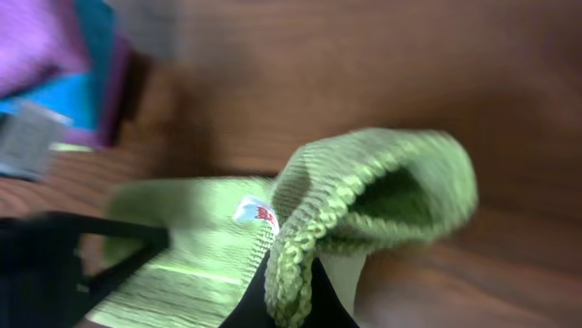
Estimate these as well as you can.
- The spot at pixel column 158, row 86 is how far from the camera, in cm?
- 29.1 centimeters
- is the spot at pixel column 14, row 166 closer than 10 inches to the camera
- Yes
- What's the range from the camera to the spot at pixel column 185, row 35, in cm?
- 29.6 centimeters
